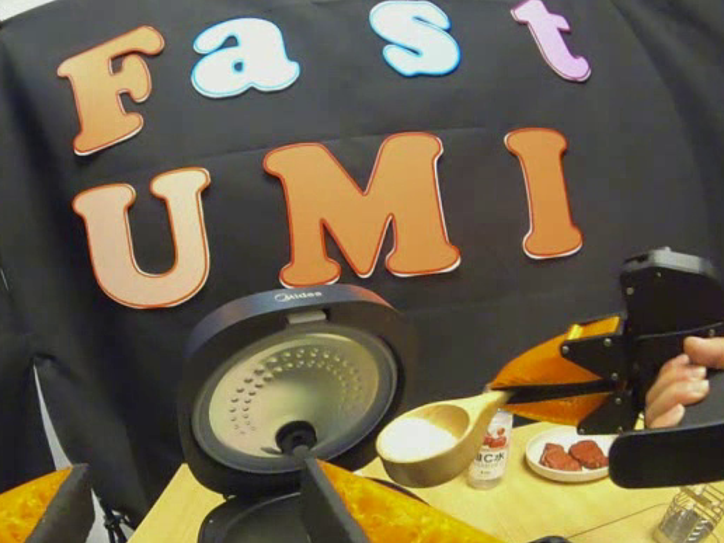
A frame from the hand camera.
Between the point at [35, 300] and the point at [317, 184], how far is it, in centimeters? Just about 71.3 cm.
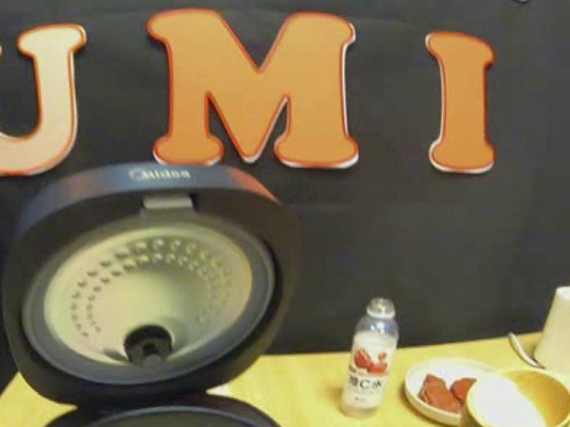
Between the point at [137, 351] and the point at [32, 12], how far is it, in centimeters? Just about 70.1 cm.
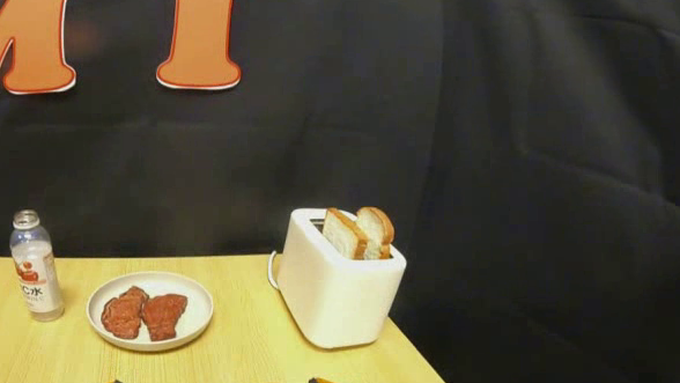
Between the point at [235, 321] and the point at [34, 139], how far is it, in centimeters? Just about 52.4 cm.
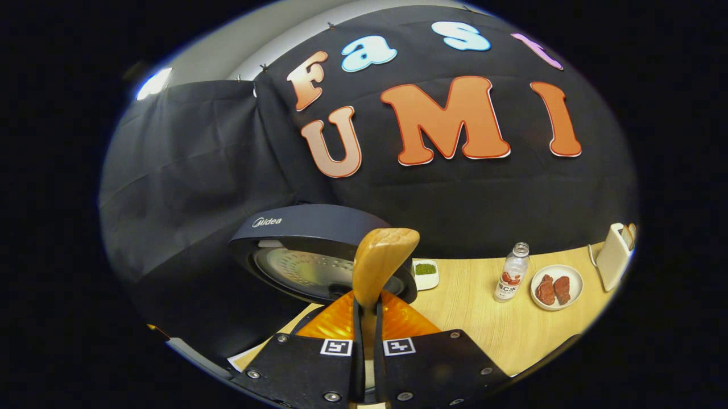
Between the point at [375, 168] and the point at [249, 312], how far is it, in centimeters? Just about 110.3 cm.
